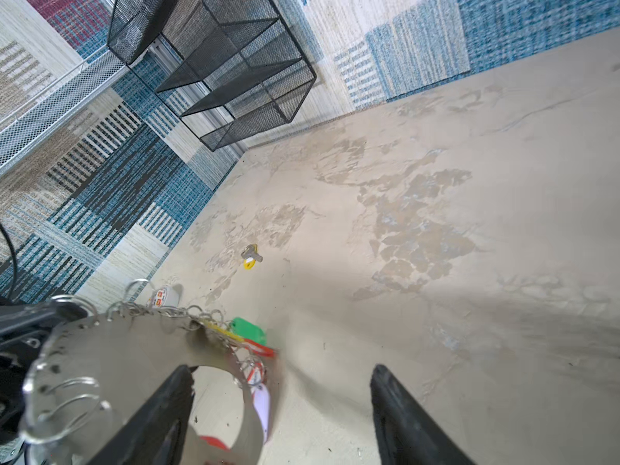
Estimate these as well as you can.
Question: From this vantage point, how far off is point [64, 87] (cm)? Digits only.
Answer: 51.2

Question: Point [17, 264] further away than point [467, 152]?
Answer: Yes

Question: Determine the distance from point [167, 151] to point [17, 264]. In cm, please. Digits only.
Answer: 41.1

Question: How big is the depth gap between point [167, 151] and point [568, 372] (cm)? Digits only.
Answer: 52.9

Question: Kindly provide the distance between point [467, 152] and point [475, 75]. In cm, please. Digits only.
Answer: 15.0

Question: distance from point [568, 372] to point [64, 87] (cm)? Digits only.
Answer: 85.3

